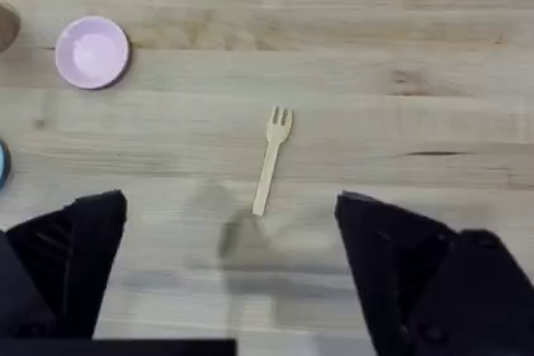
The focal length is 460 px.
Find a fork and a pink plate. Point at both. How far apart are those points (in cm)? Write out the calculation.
Fork: pixel (280, 120), depth ≈ 46.8 cm
Pink plate: pixel (91, 53), depth ≈ 49.3 cm
Offset across the image ≈ 21.1 cm
Depth offset = 49.3 − 46.8 = 2.5 cm
Straight-line distance = √(offset across the image² + depth offset²) = √(21.1² + 2.5²) = 21.2 cm
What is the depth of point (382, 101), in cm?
46.4
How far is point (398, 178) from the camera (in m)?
0.453
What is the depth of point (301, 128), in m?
0.467
